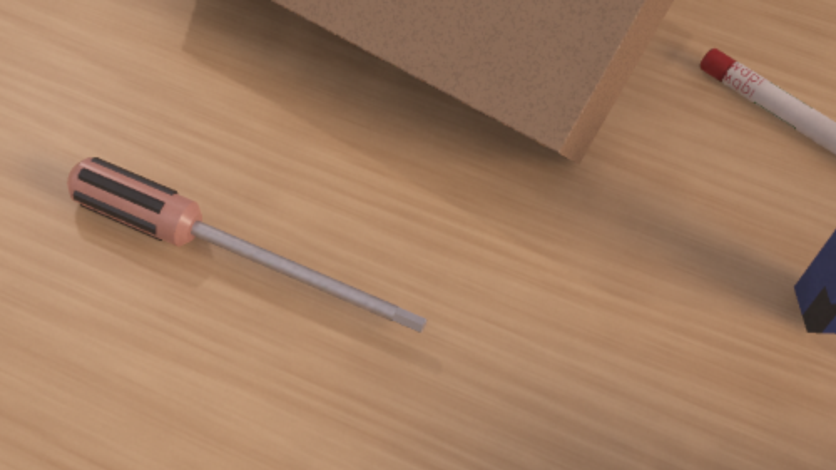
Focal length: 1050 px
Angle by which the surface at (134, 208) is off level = 52°
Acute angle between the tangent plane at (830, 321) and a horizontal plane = 90°
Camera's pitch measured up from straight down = 39°
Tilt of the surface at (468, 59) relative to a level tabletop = 44°
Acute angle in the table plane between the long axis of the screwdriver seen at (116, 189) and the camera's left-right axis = 23°
